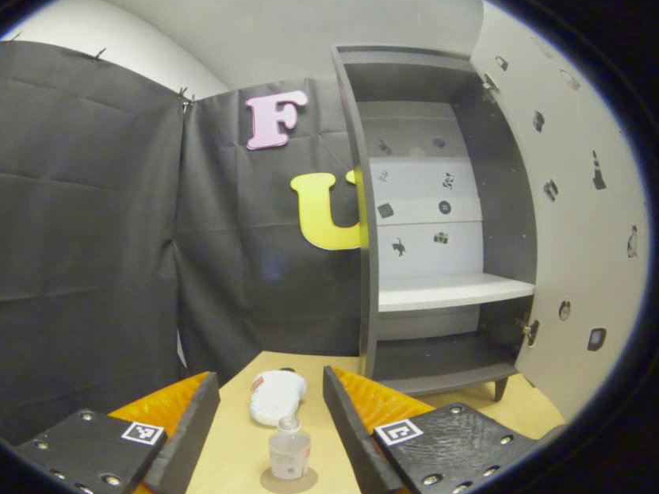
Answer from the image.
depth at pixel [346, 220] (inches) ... 35
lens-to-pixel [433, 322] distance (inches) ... 27
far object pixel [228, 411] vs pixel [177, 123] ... pixel [177, 123]
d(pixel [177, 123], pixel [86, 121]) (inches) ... 23
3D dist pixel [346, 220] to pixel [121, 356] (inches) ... 38
